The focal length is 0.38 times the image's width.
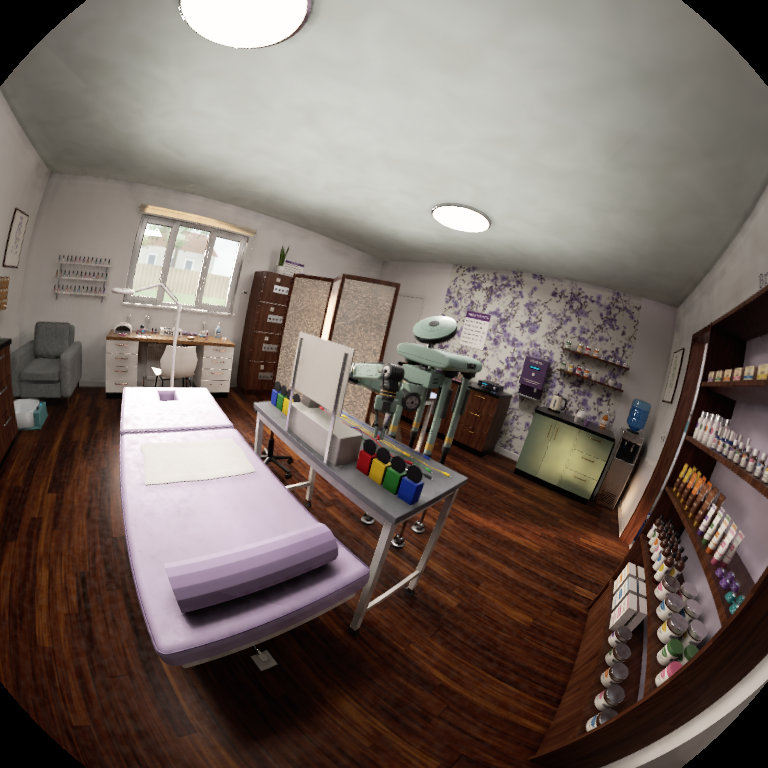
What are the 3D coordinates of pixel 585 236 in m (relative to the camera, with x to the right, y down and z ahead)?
(1.827, -1.338, 1.977)

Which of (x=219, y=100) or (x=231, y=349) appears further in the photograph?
(x=231, y=349)

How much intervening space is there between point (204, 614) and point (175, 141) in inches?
122.87

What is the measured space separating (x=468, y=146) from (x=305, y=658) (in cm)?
289.3

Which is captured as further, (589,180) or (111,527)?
(589,180)

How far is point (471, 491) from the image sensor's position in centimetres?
272.9

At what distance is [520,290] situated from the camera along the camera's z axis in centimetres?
378.8

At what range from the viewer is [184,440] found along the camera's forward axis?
1.211m

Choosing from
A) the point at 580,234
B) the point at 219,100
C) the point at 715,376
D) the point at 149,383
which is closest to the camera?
the point at 715,376

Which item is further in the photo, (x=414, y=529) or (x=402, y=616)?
(x=414, y=529)

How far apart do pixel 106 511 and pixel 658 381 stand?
5392 millimetres

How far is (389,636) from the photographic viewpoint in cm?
104.2

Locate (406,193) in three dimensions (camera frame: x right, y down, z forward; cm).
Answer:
(21.2, -179.3, 234.9)

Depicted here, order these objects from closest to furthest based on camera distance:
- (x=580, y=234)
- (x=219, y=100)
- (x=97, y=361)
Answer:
1. (x=219, y=100)
2. (x=580, y=234)
3. (x=97, y=361)

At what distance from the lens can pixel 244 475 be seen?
1122 millimetres

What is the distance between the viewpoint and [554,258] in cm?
279.5

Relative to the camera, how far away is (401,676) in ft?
2.682

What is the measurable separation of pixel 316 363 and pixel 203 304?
343.9cm

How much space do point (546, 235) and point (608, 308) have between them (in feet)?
5.088

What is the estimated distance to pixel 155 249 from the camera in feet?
12.293

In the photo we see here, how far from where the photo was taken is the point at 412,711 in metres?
0.636

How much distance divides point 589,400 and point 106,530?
4837 millimetres

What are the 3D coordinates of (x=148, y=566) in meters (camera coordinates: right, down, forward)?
(-0.651, 0.504, 0.508)
